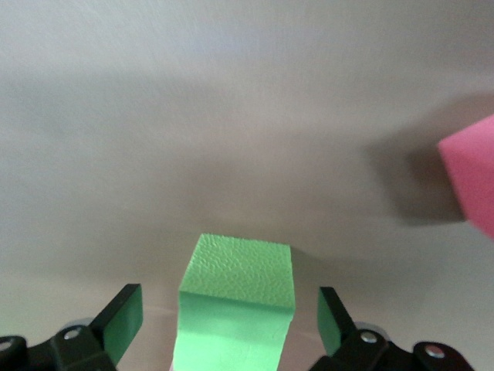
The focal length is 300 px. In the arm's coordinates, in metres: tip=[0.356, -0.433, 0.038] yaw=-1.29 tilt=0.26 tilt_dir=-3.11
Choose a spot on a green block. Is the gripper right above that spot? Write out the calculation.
Green block: at (235, 309)
Going straight down, the gripper lands at: (230, 302)
Offset right in the image ≈ 0.005 m
Offset up in the image ≈ 0.005 m (as if seen from straight overhead; perspective puts the point's pixel below the landing spot)
Image right, in the arm's axes = (cos(yaw), sin(yaw)) = (cos(-1.29), sin(-1.29)) = (0.277, -0.961)
Image up, in the arm's axes = (-sin(yaw), cos(yaw)) = (0.961, 0.277)
Move = offset right × image right + offset up × image up = 0.005 × (0.277, -0.961) + 0.005 × (0.961, 0.277) = (0.006, -0.003) m
Target = tip + move = (0.356, -0.433) + (0.006, -0.003) = (0.362, -0.436) m
Distance to move = √(0.006² + (-0.003)²) = 0.007 m
Lined up (within 0.02 m)? 0.007 < 0.02, so yes
